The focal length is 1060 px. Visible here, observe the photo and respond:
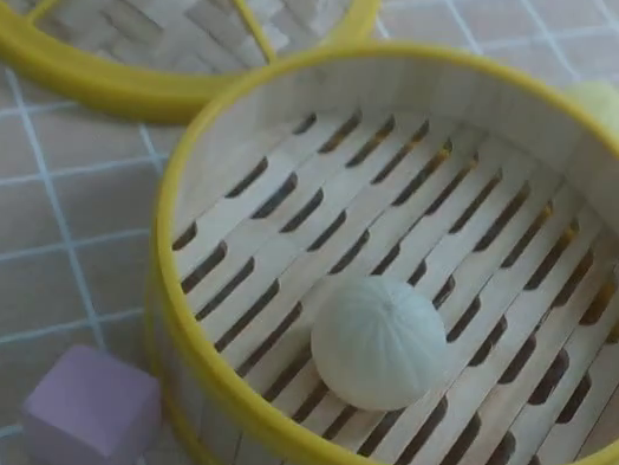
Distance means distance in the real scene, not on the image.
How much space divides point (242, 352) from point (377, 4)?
8.84 inches

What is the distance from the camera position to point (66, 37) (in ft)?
1.633

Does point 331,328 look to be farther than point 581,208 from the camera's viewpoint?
No

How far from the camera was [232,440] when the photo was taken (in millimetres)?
371

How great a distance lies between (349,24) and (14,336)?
0.226m

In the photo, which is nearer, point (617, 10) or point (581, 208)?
point (581, 208)

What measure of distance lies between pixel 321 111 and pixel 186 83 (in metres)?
0.063

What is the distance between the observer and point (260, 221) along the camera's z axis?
45.7 centimetres

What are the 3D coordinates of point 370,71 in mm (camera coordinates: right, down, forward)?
(27, -71, 474)

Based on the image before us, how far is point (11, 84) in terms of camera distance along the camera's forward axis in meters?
0.502

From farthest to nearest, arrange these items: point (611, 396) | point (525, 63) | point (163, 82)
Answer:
point (525, 63) > point (163, 82) > point (611, 396)

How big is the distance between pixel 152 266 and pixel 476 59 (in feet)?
0.574

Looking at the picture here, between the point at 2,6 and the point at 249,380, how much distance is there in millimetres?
222

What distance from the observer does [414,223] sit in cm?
46.8

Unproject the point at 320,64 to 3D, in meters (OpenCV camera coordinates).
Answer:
(0.005, -0.072, 0.460)

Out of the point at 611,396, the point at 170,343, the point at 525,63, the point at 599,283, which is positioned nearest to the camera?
the point at 170,343

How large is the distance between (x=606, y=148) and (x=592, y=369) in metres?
0.099

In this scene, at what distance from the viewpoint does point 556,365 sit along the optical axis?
0.436 meters

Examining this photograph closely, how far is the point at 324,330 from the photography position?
0.390 m

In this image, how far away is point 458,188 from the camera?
1.577 ft

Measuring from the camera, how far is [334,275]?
44.5cm

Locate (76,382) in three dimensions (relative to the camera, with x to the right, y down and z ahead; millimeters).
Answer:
(-81, 53, 381)

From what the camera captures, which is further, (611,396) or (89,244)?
(89,244)
